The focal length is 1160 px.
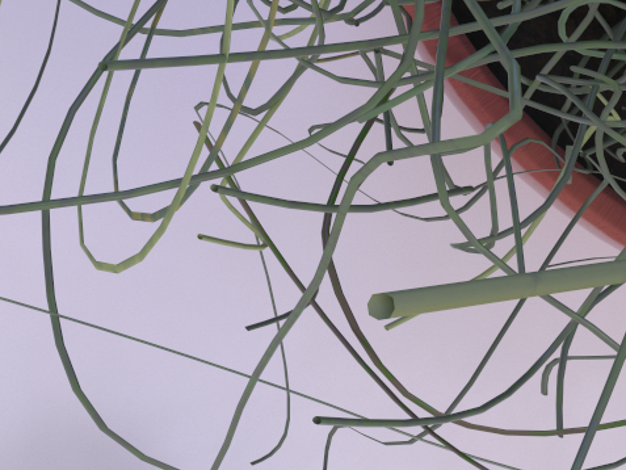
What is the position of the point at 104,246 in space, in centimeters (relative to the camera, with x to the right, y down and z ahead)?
(-6, 0, 34)

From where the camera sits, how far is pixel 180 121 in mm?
334

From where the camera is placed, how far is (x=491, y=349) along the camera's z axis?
21 cm

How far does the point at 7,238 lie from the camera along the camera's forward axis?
341mm

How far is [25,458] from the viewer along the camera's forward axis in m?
0.34

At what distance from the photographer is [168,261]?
34 centimetres

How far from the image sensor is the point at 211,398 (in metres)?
0.34

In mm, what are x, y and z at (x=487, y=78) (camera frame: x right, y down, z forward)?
(33, -30, 220)

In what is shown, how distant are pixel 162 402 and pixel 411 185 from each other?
0.31 ft

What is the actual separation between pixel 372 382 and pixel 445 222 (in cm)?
5

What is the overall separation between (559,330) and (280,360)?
80mm

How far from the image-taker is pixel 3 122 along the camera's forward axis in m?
0.34

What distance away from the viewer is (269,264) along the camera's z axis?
0.33 m

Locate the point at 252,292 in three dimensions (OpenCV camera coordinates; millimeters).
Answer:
(-17, 16, 336)

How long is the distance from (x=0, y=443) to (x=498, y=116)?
0.19m

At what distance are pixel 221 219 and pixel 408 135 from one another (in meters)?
0.06

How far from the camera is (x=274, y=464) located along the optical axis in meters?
0.34
